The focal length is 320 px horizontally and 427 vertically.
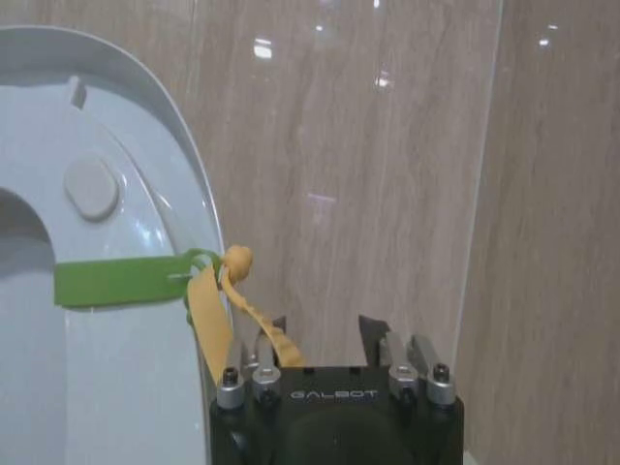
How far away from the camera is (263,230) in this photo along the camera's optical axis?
19.52 inches

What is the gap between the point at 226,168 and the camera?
0.489m

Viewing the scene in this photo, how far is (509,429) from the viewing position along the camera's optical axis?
0.371 meters

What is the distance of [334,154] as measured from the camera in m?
0.499

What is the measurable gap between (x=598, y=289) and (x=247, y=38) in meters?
0.498

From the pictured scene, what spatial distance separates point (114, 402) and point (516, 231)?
44.8cm

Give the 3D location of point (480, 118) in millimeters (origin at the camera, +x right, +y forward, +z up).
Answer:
(270, 501, 147)

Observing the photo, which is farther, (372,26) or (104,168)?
(372,26)

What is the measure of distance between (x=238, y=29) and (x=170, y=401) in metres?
0.442

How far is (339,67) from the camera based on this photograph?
1.613 feet

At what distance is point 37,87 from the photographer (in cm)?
26.7

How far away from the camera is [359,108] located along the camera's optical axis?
1.628ft

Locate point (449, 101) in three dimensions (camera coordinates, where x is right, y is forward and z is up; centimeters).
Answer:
(21.7, 49.8, 16.7)

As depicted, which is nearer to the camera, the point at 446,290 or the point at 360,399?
the point at 360,399

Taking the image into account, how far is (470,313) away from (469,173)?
0.168 m

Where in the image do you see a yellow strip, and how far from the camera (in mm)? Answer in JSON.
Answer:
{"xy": [208, 314], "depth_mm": 172}

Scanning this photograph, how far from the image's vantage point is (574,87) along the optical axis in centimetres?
34.0

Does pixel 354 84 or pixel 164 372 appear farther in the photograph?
pixel 354 84
